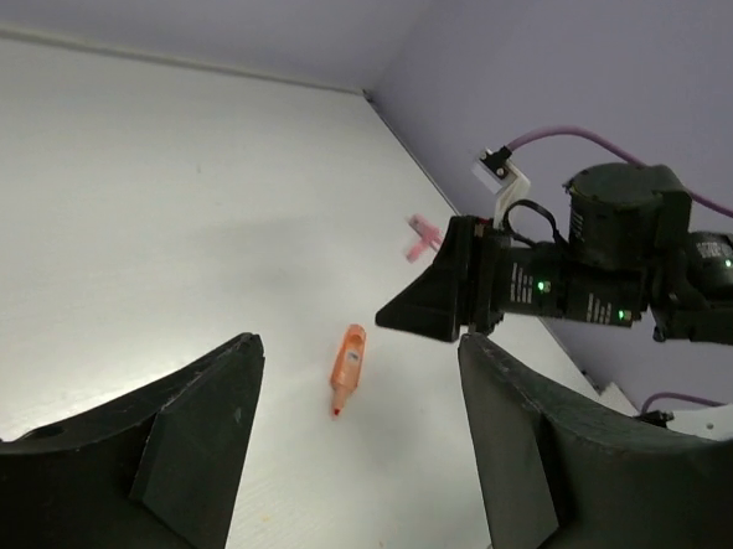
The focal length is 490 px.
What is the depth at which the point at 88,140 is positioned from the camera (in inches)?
19.34

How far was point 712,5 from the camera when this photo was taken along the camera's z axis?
634mm

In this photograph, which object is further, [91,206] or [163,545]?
[91,206]

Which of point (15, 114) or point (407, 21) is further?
point (407, 21)

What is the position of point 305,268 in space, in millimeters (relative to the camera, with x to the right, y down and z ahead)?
(-69, -7, 554)

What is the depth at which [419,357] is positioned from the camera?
57.0 centimetres

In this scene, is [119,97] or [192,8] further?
[192,8]

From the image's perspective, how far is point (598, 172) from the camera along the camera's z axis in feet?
1.054

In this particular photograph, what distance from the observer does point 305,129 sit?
74.2 centimetres

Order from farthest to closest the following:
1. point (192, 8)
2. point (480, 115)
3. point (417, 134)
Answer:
point (417, 134), point (480, 115), point (192, 8)

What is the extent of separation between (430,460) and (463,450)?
5.3 cm

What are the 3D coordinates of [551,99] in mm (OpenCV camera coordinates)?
(301, -284, 787)

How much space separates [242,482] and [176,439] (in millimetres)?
314

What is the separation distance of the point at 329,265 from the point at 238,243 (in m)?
0.112

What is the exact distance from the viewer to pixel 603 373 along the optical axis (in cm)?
80.3

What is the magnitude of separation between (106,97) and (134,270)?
9.37 inches

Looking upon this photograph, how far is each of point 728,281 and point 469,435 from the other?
31.8 cm

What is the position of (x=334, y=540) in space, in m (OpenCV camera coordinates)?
(-0.026, 0.212, 0.378)

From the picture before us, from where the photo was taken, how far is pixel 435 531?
0.436 m

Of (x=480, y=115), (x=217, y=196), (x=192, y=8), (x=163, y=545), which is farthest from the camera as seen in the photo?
(x=480, y=115)

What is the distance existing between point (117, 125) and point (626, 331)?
771 mm

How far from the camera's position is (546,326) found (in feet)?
2.645

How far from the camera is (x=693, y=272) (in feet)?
1.029
